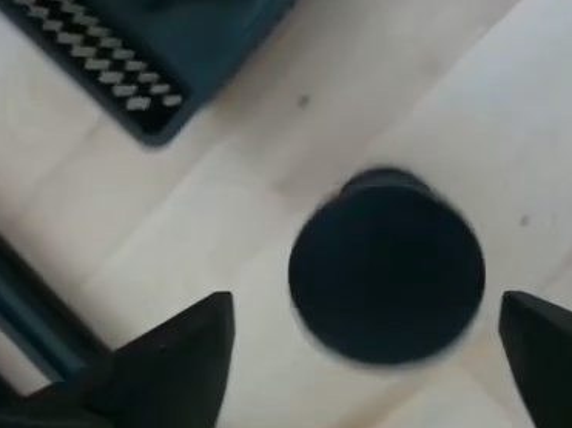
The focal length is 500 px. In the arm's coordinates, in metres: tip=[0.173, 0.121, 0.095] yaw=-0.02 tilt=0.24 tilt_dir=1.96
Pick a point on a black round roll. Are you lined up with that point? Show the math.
Black round roll: at (387, 265)
Spot straight below the gripper: (364, 308)
Gap right in the image ≈ 0.005 m
Gap up in the image ≈ 0.009 m
Image right, in the arm's axes = (cos(yaw), sin(yaw)) = (cos(-0.02), sin(-0.02)) = (1.000, -0.020)
Image up, in the arm's axes = (-sin(yaw), cos(yaw)) = (0.020, 1.000)
Move = gap right × image right + gap up × image up = 0.005 × (1.000, -0.020) + 0.009 × (0.020, 1.000) = (0.005, 0.009) m
Goal = tip + move = (0.173, 0.121) + (0.005, 0.009) = (0.178, 0.130) m
Length of the move = √(0.005² + 0.009²) = 0.010 m
Lined up (within 0.02 m)? 0.010 < 0.02, so yes
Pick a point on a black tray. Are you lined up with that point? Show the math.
Black tray: at (130, 16)
Spot straight below the gripper: (364, 308)
Gap right in the image ≈ -0.098 m
Gap up in the image ≈ 0.091 m
Image right, in the arm's axes = (cos(yaw), sin(yaw)) = (cos(-0.02), sin(-0.02)) = (1.000, -0.020)
Image up, in the arm's axes = (-sin(yaw), cos(yaw)) = (0.020, 1.000)
Move = gap right × image right + gap up × image up = -0.098 × (1.000, -0.020) + 0.091 × (0.020, 1.000) = (-0.096, 0.093) m
Goal = tip + move = (0.173, 0.121) + (-0.096, 0.093) = (0.077, 0.214) m
Length of the move = √((-0.096)² + 0.093²) = 0.134 m
Lined up (within 0.02 m)? 0.134 ≥ 0.02, so no
